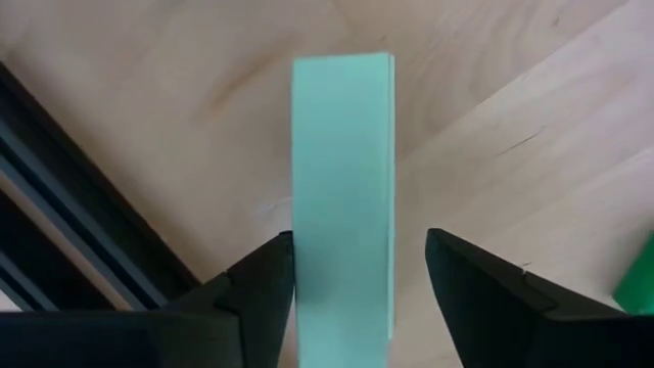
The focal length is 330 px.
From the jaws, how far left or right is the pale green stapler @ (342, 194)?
left 0.6cm
